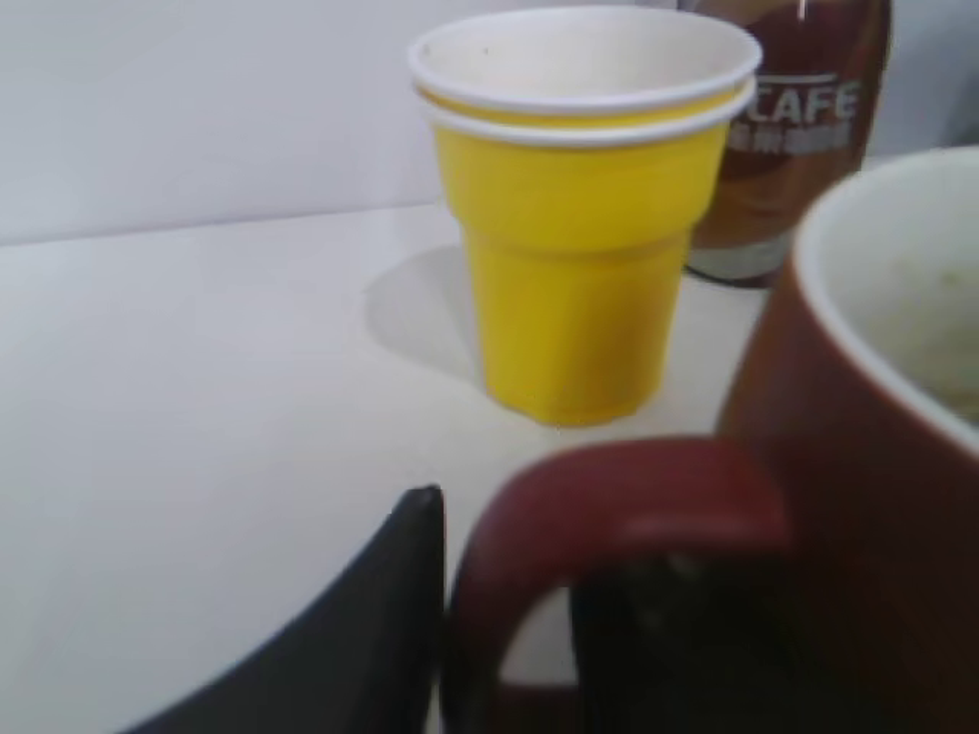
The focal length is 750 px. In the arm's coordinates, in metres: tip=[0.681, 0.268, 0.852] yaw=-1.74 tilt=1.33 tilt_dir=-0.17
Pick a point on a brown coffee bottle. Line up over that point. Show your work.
Brown coffee bottle: at (796, 138)
Going straight down, the gripper lands at: (506, 658)
Offset right in the image ≈ 0.080 m
Offset up in the image ≈ 0.122 m
Image right, in the arm's axes = (cos(yaw), sin(yaw)) = (cos(-1.74), sin(-1.74)) = (-0.168, -0.986)
Image up, in the arm's axes = (-sin(yaw), cos(yaw)) = (0.986, -0.168)
Move = offset right * image right + offset up * image up = 0.080 * (-0.168, -0.986) + 0.122 * (0.986, -0.168) = (0.107, -0.099) m
New position = tip + move = (0.681, 0.268) + (0.107, -0.099) = (0.788, 0.169) m
Length of the move = sqrt(0.107^2 + (-0.099)^2) = 0.146 m
Lined up before the move (within 0.02 m)? 0.146 >= 0.02, so no
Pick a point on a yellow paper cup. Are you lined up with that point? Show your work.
Yellow paper cup: at (582, 231)
Going straight down, the gripper lands at: (506, 658)
Offset right in the image ≈ 0.016 m
Offset up in the image ≈ 0.055 m
Image right, in the arm's axes = (cos(yaw), sin(yaw)) = (cos(-1.74), sin(-1.74)) = (-0.168, -0.986)
Image up, in the arm's axes = (-sin(yaw), cos(yaw)) = (0.986, -0.168)
Move = offset right * image right + offset up * image up = 0.016 * (-0.168, -0.986) + 0.055 * (0.986, -0.168) = (0.052, -0.025) m
New position = tip + move = (0.681, 0.268) + (0.052, -0.025) = (0.733, 0.243) m
Length of the move = sqrt(0.052^2 + (-0.025)^2) = 0.058 m
Lined up (within 0.02 m)? 0.058 >= 0.02, so no
